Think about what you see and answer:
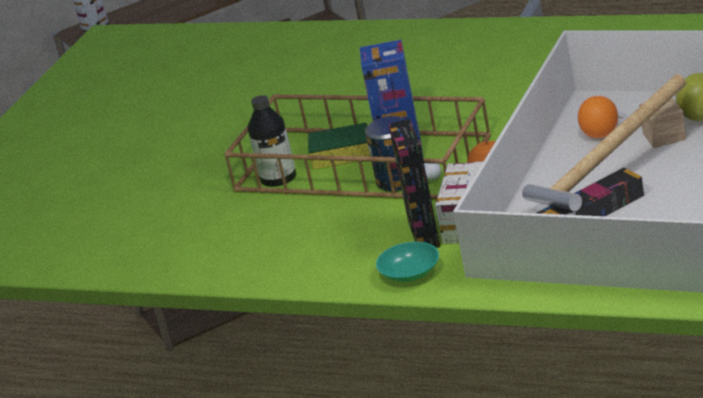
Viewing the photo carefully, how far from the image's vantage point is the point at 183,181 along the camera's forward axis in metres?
3.132

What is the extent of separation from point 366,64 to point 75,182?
62.8cm

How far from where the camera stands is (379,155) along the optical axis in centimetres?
292.2

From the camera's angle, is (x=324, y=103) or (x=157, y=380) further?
(x=157, y=380)

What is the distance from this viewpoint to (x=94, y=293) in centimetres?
287.1

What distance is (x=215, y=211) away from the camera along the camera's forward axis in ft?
9.890

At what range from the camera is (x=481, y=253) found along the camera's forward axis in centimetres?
265.3

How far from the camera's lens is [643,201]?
277.4 cm

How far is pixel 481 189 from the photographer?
2.723m

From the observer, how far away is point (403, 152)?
2.686 metres

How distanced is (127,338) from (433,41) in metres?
1.404

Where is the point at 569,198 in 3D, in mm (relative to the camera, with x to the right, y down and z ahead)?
(337, -1, 2694)

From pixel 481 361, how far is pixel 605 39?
120.7 centimetres

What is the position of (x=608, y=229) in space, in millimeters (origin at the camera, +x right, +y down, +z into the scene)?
(373, 44, 2541)

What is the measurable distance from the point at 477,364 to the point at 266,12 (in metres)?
1.764

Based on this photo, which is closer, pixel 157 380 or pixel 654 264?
pixel 654 264

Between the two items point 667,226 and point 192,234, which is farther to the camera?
point 192,234

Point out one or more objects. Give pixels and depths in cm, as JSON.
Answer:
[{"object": "box", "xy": [414, 182], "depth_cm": 271.4}, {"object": "hammer", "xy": [601, 152], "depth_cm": 277.9}]
